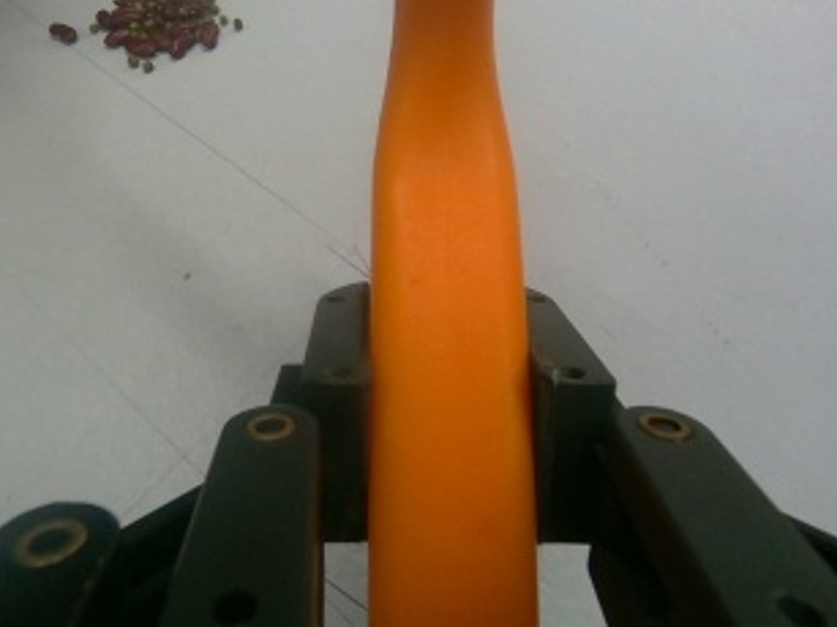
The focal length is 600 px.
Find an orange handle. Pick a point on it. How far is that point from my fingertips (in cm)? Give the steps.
Where the fingertips would meet: at (424, 334), depth ≈ 11.2 cm
Orange handle: at (453, 497), depth ≈ 7.6 cm
Ahead = object depth - fingertip depth = 7.6 - 11.2 = -3.6 cm
Right of the fingertips ≈ 0.1 cm
Down from the fingertips ≈ 1.9 cm
Straight-line distance = sqrt(ahead^2 + right^2 + down^2) = sqrt((-3.6)^2 + 0.1^2 + 1.9^2) = 4.1 cm
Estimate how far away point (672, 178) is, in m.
0.237
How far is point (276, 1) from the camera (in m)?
0.292
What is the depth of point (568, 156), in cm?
24.3
